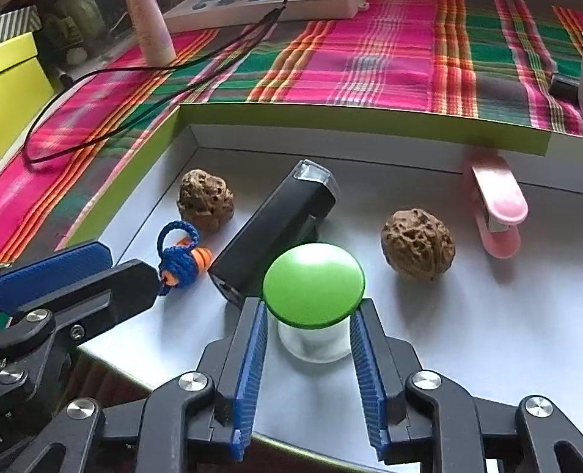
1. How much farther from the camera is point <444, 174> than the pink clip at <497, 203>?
4.4 centimeters
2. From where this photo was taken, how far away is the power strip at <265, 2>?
35.1 centimeters
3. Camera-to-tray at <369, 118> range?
17.3 centimeters
